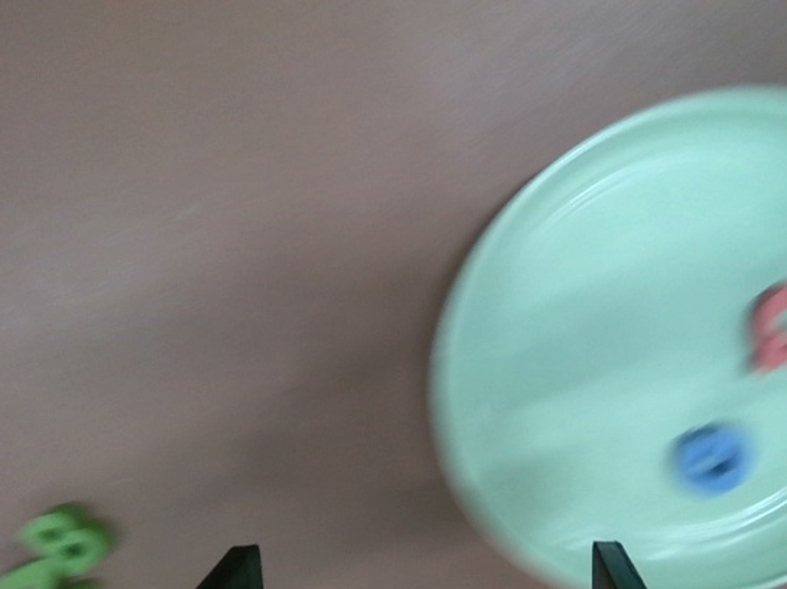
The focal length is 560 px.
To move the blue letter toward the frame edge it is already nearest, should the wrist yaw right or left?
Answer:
Left
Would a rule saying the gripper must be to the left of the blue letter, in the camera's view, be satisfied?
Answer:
Yes
